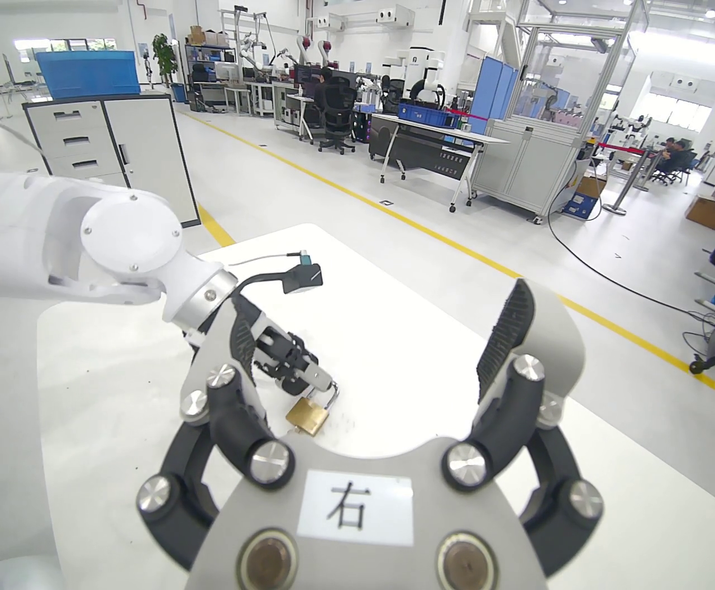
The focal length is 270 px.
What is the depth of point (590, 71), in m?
2.178
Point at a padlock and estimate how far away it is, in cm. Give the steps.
Pixel: (306, 414)
Endpoints: (304, 396), (328, 414)
Apparent size = √((328 - 304)² + (414 - 396)²) = 30 px
Actual size ≈ 4.1 cm
Distance = focal length × actual size / apparent size = 270 × 4.1 / 30 = 36.9 cm
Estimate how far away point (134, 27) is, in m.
4.473
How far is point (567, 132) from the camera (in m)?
2.351
